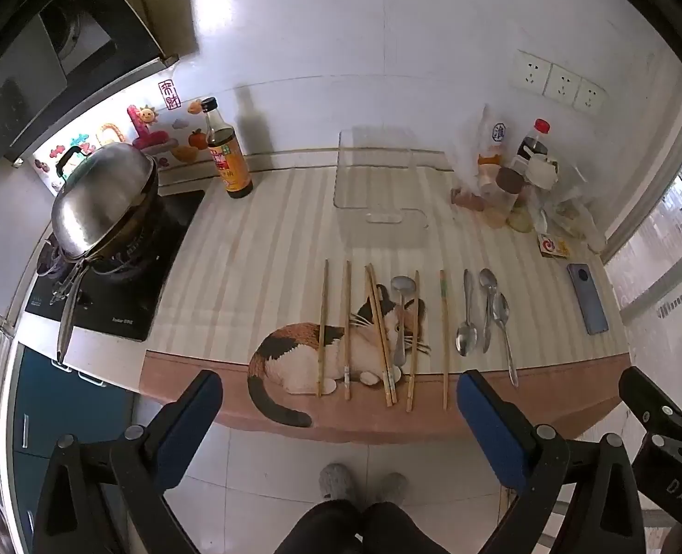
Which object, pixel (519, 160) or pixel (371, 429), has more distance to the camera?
pixel (519, 160)

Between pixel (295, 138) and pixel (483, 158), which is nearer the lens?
pixel (483, 158)

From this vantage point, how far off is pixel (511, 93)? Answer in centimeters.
42.2 centimetres

